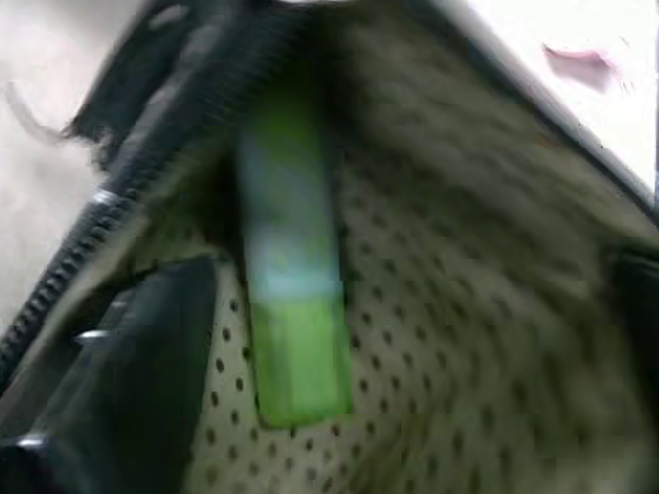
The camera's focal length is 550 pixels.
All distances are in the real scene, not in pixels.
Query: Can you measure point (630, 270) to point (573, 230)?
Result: 1.1 centimetres
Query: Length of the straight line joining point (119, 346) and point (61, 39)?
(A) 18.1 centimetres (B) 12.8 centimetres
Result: B
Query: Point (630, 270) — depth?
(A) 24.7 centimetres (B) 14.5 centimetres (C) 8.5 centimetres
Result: C
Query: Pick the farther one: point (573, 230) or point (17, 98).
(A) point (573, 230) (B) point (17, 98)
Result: B
